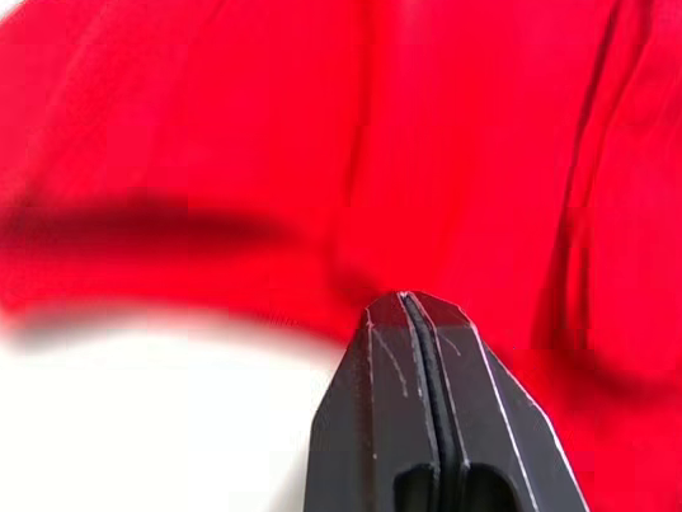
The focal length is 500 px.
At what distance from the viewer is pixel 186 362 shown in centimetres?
10.0

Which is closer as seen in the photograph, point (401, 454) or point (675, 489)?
point (401, 454)

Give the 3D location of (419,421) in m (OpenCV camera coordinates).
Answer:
(0.009, 0.019, 0.057)

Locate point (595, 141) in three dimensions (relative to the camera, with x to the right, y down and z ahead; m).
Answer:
(0.059, -0.026, 0.114)

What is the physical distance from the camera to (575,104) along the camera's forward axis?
0.118m

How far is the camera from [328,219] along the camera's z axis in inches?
4.13

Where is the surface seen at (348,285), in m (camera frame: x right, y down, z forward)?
(0.002, 0.006, 0.102)

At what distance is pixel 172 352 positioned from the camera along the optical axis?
0.100 metres

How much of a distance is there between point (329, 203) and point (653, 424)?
0.249ft

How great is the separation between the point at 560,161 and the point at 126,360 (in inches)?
4.03

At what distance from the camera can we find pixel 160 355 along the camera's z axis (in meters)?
0.100

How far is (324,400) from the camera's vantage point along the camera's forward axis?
72 millimetres

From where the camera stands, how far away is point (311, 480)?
0.062m

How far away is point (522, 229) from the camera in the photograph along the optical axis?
0.105m

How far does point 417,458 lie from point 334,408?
1.6 cm

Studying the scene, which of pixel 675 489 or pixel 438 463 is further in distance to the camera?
pixel 675 489

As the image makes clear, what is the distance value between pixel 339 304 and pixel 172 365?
3.6 centimetres

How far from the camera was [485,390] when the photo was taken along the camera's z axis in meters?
0.061
